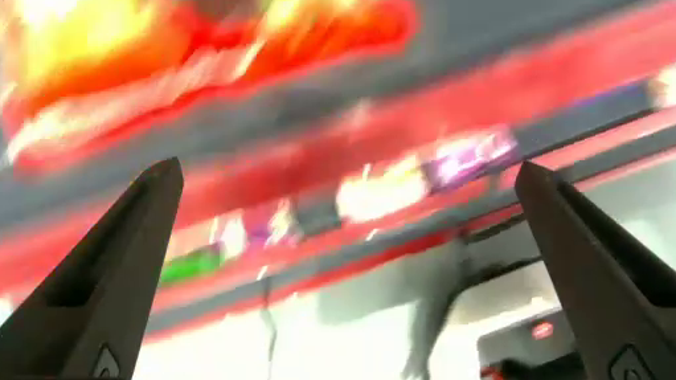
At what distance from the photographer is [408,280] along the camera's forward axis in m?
1.019

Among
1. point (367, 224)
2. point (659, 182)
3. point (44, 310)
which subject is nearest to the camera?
point (44, 310)

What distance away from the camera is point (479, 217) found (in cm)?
86.0

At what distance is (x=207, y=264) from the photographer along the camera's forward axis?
1.897ft

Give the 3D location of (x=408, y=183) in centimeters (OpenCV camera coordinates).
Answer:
(9.2, -0.8, 58.2)

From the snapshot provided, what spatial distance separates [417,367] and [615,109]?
678mm

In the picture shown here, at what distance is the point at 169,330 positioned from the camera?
39.55 inches

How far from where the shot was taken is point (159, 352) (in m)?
1.000

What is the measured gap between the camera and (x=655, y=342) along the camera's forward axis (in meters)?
0.074

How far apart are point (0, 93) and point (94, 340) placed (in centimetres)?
17.8

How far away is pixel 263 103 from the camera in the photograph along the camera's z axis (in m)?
0.199

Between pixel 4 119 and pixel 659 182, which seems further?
pixel 659 182

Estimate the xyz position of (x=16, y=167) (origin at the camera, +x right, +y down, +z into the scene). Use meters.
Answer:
(-0.151, -0.011, 0.197)

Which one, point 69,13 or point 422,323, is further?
point 422,323

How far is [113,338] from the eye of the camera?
0.079 metres

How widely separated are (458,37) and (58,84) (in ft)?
0.579

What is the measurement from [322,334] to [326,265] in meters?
0.170
